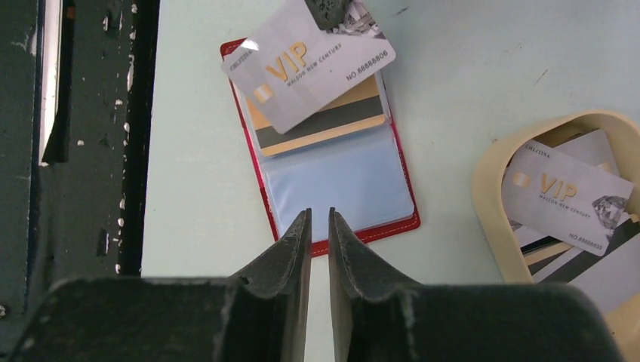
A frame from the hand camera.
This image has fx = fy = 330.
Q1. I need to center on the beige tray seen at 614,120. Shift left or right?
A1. right

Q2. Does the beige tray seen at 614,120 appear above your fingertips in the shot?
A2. yes

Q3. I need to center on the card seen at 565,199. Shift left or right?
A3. right

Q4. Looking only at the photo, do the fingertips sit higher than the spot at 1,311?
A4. yes

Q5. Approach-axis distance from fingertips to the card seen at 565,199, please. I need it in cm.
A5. 4.4 cm

